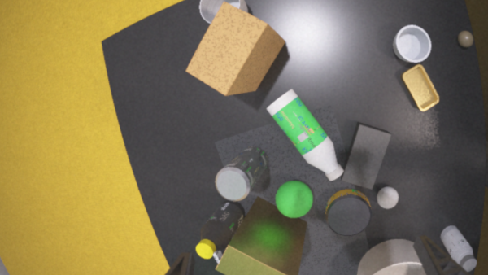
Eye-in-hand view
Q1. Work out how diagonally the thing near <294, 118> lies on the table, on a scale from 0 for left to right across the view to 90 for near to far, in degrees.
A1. 50

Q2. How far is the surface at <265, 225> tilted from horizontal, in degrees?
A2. 90

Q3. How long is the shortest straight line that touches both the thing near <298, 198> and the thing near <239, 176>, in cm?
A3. 4

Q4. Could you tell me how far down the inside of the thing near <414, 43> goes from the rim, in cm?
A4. 4

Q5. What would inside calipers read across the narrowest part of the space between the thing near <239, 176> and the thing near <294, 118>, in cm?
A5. 6

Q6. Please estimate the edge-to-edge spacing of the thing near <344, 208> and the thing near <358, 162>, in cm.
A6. 2

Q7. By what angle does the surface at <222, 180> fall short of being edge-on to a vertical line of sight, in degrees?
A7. 89

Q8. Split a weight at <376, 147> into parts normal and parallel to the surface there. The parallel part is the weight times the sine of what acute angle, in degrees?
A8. 0

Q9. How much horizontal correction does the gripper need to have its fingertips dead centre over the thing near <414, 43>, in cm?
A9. 21

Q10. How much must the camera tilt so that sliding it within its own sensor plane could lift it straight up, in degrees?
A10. 70

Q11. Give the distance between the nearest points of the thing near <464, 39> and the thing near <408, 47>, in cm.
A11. 7

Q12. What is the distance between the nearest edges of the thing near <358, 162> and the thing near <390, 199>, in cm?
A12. 2

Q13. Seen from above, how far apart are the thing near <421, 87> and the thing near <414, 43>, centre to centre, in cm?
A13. 7

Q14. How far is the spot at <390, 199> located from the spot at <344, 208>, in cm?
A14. 8

